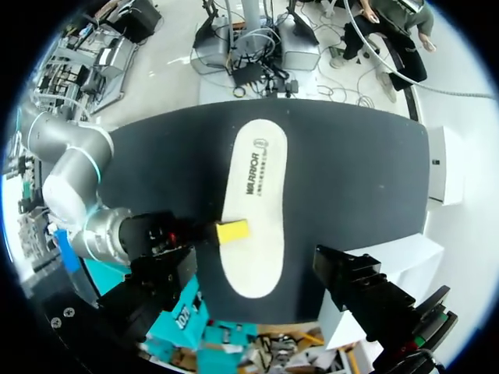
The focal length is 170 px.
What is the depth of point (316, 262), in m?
0.097
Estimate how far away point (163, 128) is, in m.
0.357
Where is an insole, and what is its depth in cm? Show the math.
Pixel: (253, 259)
Opposite edges: (223, 207), (282, 210)
Span in pixels = sqrt((282 - 223)^2 + (210 - 207)^2) = 59 px
Actual span ≈ 7.3 cm
Depth = focal length * actual span / span in pixels = 170 * 7.3 / 59 = 21.0 cm
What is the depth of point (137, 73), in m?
1.001
